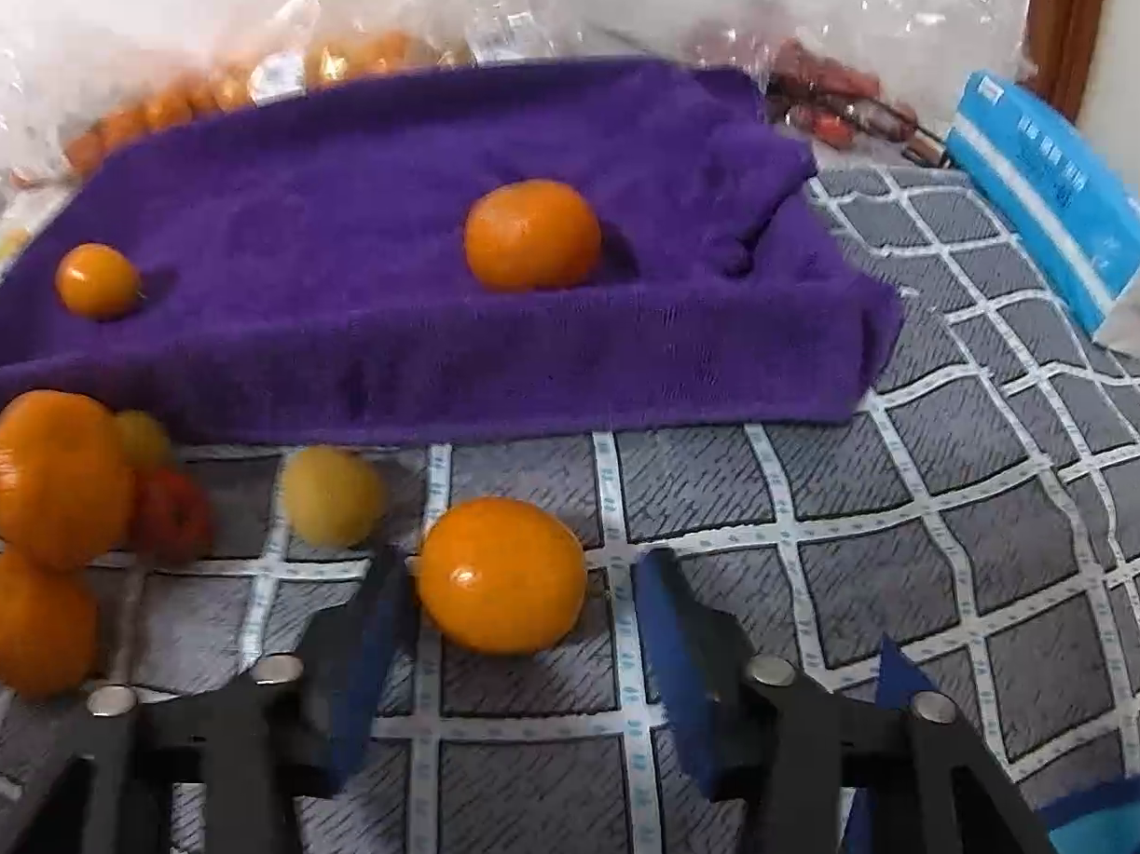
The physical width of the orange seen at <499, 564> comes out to 1.3 in.
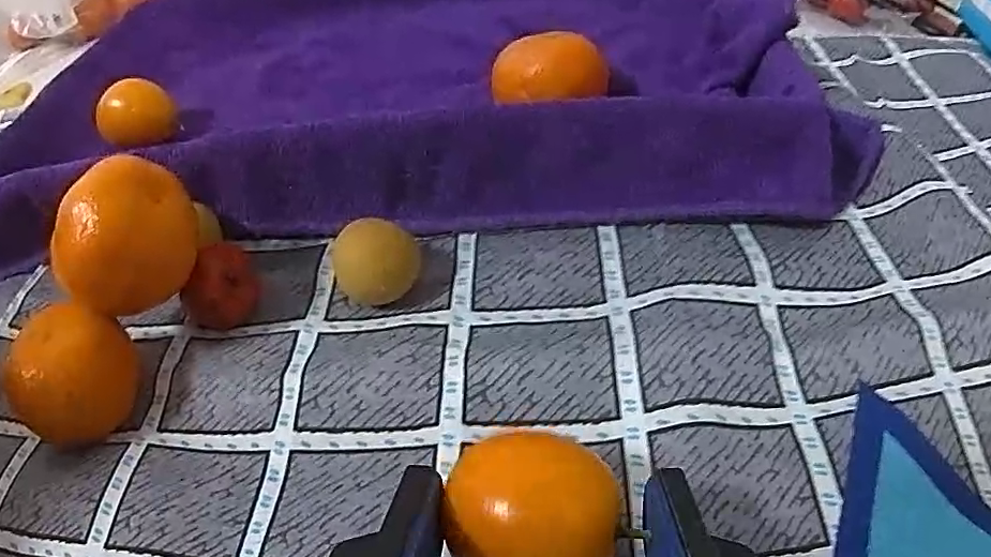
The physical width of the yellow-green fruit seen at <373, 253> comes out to 1.0 in.
